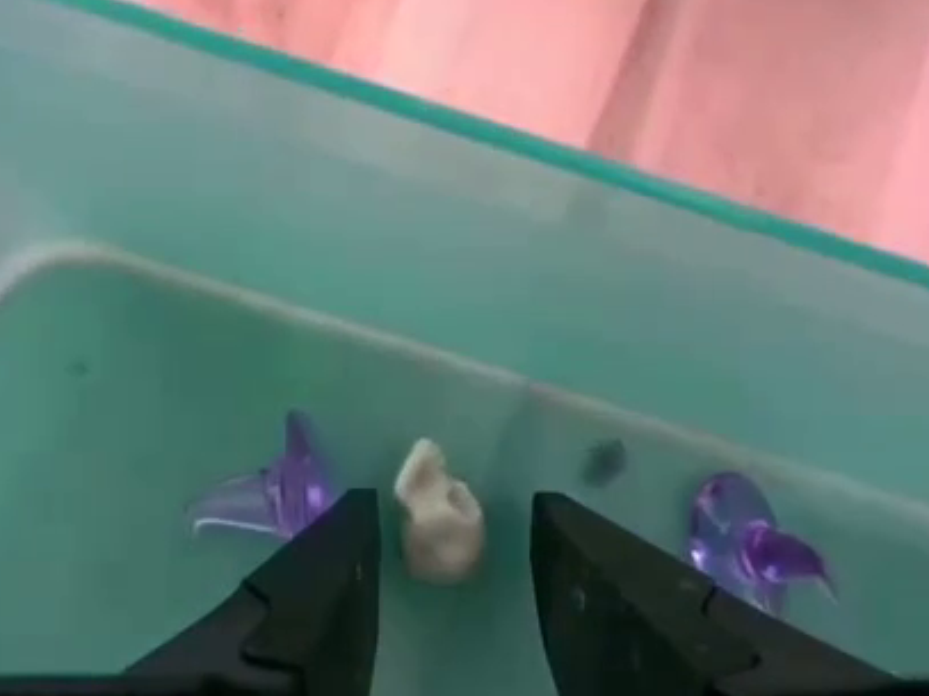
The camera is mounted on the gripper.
Q: fingertip offset to the teal bin at pixel (60, 236) in gripper frame?
=> I'd say 60 millimeters left, 40 millimeters up and 15 millimeters forward.
